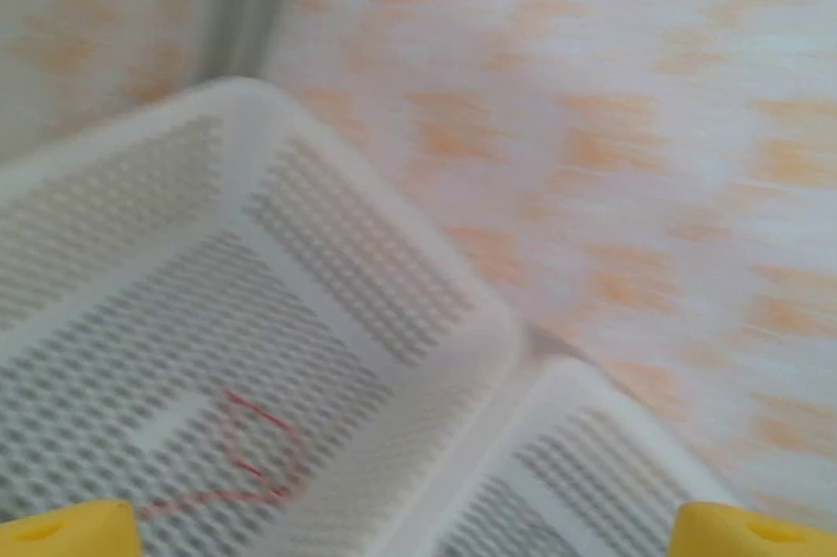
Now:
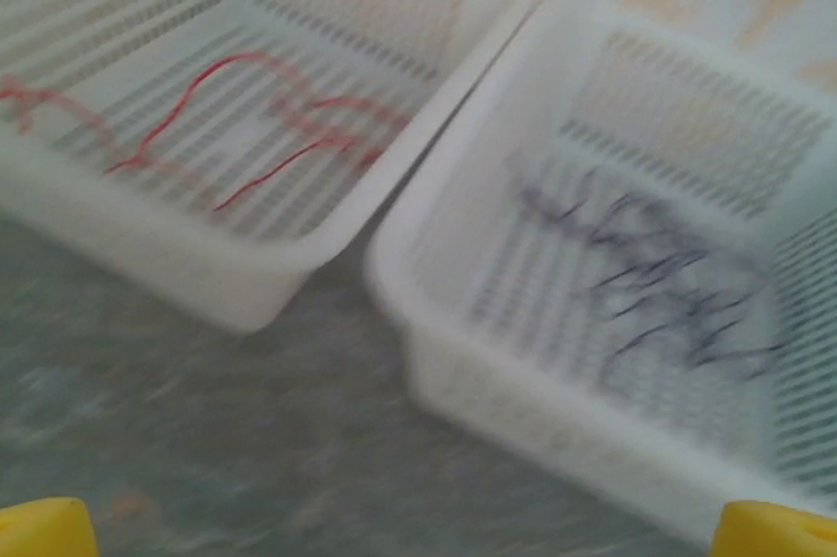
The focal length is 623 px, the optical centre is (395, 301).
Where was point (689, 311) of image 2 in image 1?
out of view
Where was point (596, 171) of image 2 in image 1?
[537, 515]
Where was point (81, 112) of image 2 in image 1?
out of view
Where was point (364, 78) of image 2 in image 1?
[334, 337]
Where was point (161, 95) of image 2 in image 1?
[98, 338]
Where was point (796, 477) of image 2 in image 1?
out of view
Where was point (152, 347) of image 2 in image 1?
out of view
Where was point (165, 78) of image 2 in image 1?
[110, 310]
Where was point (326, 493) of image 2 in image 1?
out of view
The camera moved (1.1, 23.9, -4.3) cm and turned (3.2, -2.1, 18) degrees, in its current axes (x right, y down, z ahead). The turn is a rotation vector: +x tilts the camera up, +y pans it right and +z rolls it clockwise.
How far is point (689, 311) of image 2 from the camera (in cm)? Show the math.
In image 1: out of view, so can't triangulate
Depth ≈ 40.3 cm
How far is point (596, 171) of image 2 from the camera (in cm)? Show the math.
In image 1: (537, 515)
Lens distortion: small
Without the rotation = (537, 515) rotated by (-3.2, 2.1, -18) degrees = (631, 497)
Disparity in y = 497 − 171 = 326 px
Pixels from centre = 497 − 301 = 196 px
Depth = (focal length × move down − pixels from centre × move ahead) / disparity = (623 × 23.9 − 196 × (-4.3)) / 326 = (14889.7 − (-842.8)) / 326 = 15732.5 / 326 = 48.3 cm
